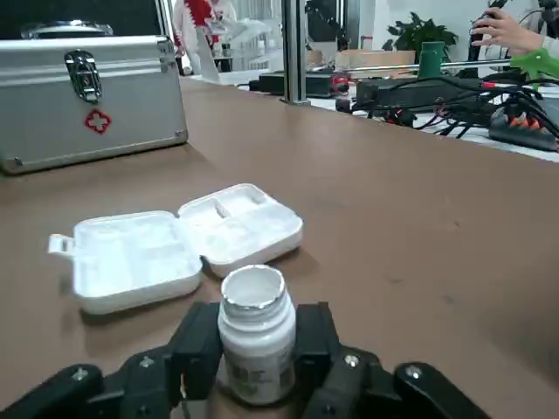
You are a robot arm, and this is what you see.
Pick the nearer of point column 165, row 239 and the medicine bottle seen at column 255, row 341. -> the medicine bottle seen at column 255, row 341
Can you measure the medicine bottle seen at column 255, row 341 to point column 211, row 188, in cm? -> 27.9 centimeters
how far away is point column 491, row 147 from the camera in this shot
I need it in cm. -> 46.8 centimeters
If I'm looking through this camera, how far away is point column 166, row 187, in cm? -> 38.9 centimeters
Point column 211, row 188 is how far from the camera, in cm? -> 38.1 centimeters
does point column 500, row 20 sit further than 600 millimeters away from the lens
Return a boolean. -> true
